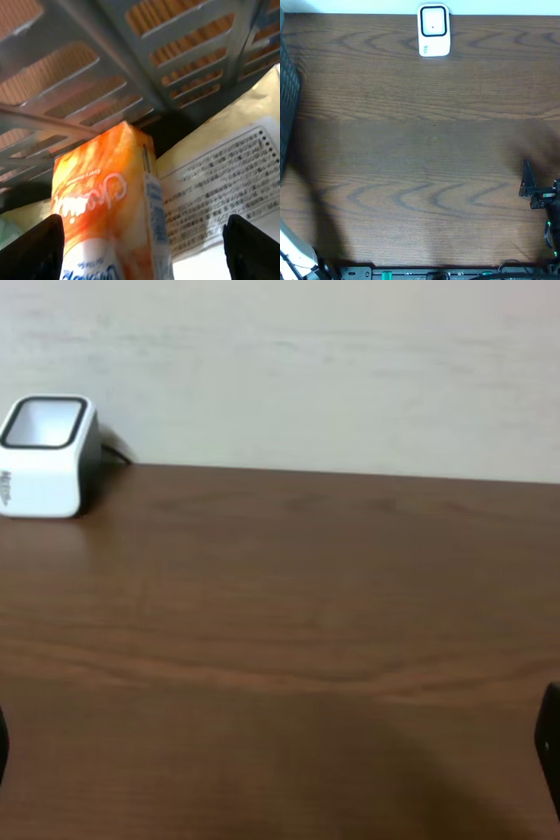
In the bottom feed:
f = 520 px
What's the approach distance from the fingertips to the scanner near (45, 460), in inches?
Projected onto the approach axis, the distance from the fingertips to the scanner near (45, 460) comes to 15.3 inches.
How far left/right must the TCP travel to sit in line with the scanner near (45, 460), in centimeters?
Taken left-right from the claw, the scanner near (45, 460) is located 20.0 centimeters left.
